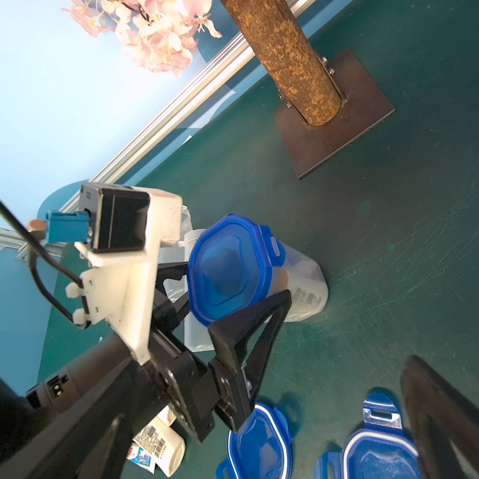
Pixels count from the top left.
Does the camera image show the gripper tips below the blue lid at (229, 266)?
Yes.
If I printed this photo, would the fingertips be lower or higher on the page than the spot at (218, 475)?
In the photo, the fingertips appear higher than the spot at (218, 475).
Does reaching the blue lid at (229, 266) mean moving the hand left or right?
Hmm, left.
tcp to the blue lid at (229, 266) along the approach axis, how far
12.3 cm from the fingertips.
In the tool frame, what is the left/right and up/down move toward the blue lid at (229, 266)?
The gripper should go 3.1 cm to the left and 4.1 cm down.
